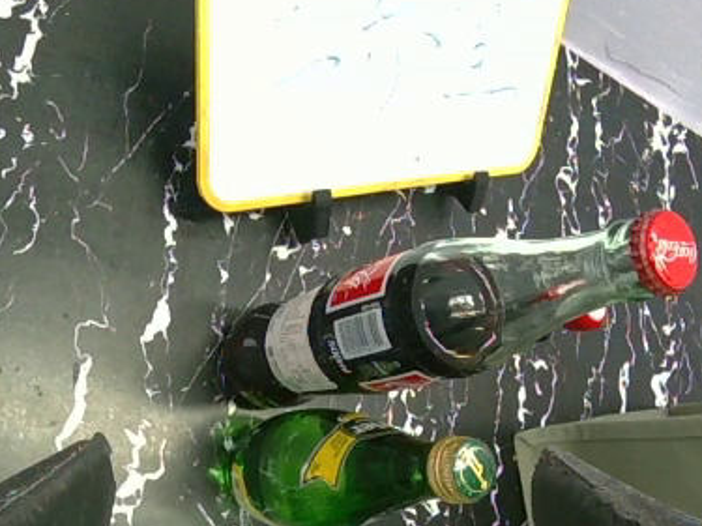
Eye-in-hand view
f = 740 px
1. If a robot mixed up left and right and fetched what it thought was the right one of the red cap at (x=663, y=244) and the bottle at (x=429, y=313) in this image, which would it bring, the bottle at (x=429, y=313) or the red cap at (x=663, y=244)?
the bottle
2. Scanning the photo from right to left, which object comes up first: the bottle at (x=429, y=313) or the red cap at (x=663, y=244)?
the red cap
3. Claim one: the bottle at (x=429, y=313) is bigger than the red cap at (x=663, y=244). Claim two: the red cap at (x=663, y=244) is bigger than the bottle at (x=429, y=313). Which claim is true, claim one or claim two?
claim one
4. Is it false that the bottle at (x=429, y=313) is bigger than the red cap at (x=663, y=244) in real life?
no
